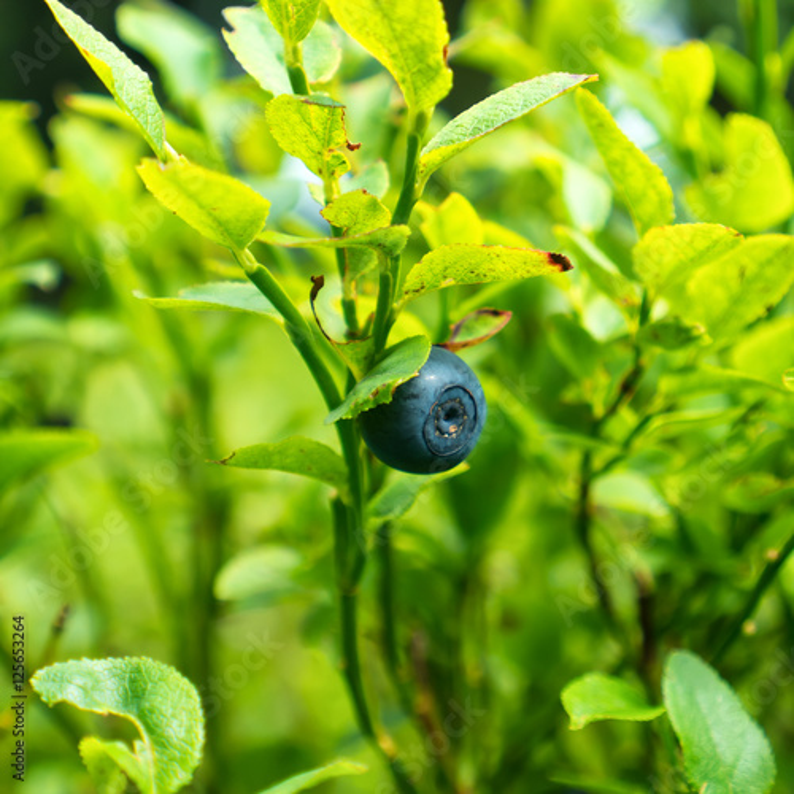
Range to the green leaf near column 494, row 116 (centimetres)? 7.2 centimetres
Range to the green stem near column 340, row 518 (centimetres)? 8.6 centimetres
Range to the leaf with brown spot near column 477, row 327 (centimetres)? 8.6 centimetres
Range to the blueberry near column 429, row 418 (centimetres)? 7.7 centimetres
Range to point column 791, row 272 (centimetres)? 8.7 centimetres
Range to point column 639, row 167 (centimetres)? 8.5 centimetres
